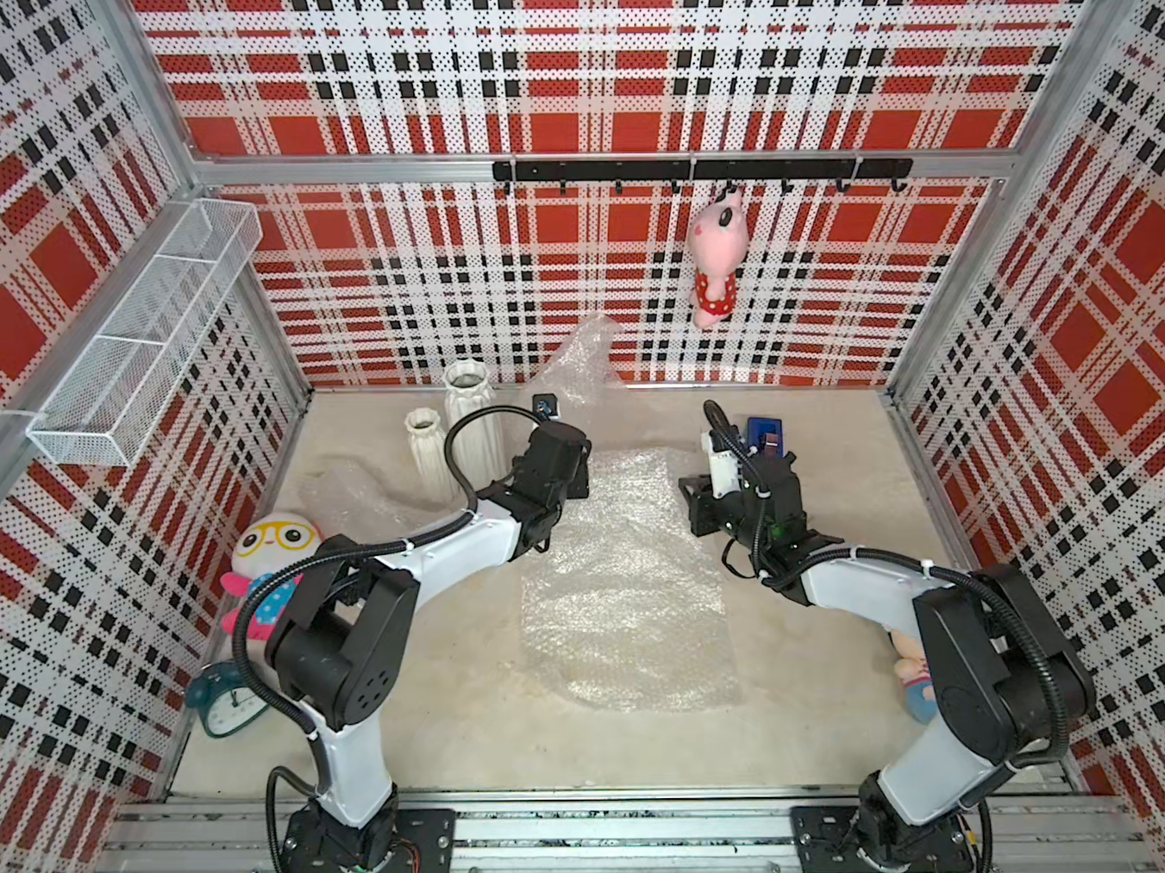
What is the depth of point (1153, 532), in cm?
73.0
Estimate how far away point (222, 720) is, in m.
0.81
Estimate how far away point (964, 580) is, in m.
0.52
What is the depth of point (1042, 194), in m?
0.90
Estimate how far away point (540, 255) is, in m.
1.06
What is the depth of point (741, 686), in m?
0.88
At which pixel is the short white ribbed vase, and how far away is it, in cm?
(425, 425), 96.0 cm
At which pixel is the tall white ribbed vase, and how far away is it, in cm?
(466, 379), 97.0 cm
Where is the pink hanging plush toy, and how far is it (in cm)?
(717, 233), 91.7 cm
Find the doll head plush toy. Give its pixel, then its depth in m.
(911, 666), 0.821 m
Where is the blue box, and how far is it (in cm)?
(769, 435), 107.2 cm
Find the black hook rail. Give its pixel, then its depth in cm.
(682, 172), 89.3 cm
